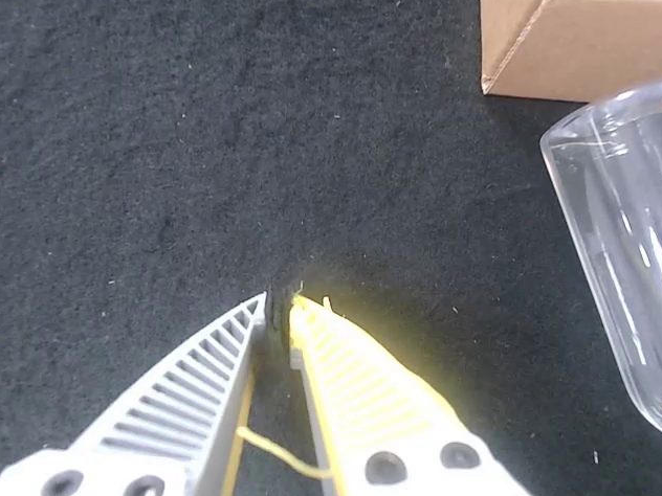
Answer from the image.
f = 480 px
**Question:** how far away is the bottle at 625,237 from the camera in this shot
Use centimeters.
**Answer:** 14.9 centimeters.

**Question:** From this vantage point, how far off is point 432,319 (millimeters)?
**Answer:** 148 millimeters.

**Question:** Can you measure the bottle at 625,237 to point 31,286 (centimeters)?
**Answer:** 18.5 centimeters.

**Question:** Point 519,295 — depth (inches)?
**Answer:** 5.9 inches.

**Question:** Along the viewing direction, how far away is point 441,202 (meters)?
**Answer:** 0.156 meters.

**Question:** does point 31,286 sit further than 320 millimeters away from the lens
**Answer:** No.

